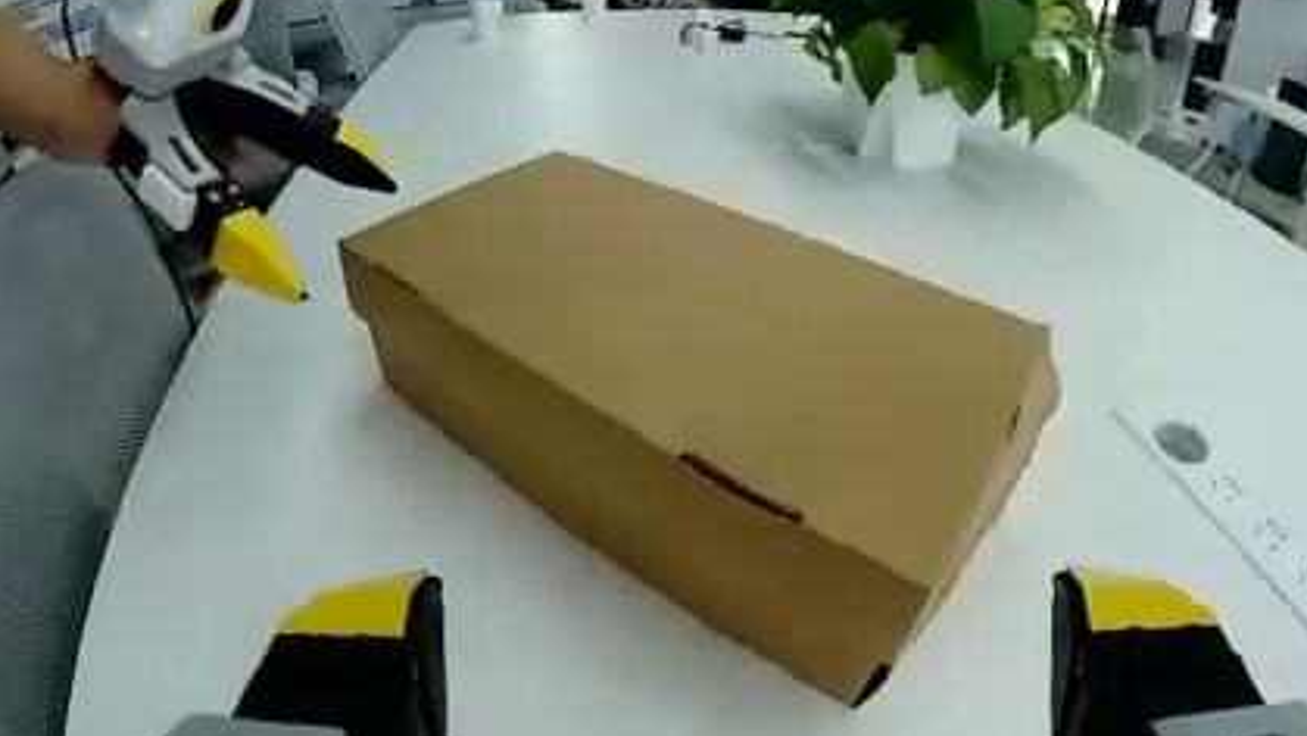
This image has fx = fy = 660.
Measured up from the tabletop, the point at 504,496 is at 0.0cm.
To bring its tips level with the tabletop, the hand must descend 12.0cm.
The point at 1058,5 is 20.8cm above the tabletop.
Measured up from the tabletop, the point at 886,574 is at 9.2cm.
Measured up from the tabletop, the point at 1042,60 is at 15.4cm.
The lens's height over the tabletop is 23.3cm.
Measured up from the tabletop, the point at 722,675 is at 0.0cm.
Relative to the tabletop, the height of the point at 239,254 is 11.5cm.
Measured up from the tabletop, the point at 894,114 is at 5.7cm.
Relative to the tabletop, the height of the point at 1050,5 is 20.6cm.
